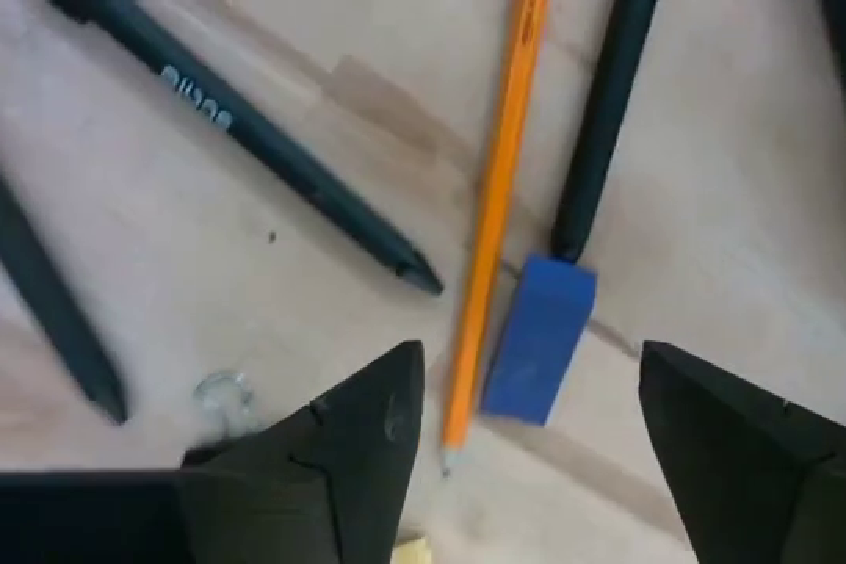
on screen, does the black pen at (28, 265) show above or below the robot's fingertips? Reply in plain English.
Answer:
In the picture, the black pen at (28, 265) is above the robot's fingertips.
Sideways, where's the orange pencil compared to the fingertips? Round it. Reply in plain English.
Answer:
About 1 cm to the left.
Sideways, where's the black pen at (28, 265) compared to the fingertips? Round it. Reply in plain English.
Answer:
About 14 cm to the left.
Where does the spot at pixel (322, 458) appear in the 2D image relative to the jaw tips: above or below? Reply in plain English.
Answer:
In the 2D image, the spot at pixel (322, 458) is below the jaw tips.
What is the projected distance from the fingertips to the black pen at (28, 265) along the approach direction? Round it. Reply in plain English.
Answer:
I'd say 3 cm.
